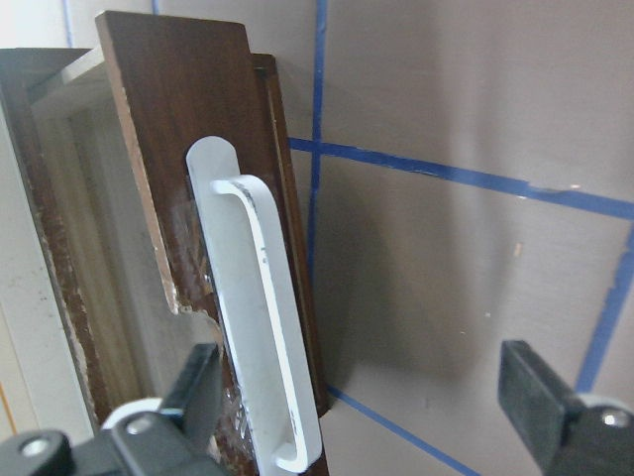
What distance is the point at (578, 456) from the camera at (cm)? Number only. 8.0
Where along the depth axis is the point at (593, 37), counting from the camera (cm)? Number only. 23.7
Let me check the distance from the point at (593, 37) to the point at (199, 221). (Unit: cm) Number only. 22.1
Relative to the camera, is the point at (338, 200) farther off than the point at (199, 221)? yes
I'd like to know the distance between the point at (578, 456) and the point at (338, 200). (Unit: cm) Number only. 31.4
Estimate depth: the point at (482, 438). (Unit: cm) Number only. 35.7
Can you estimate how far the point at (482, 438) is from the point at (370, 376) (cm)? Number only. 10.5
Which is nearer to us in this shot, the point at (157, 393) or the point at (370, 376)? point at (157, 393)
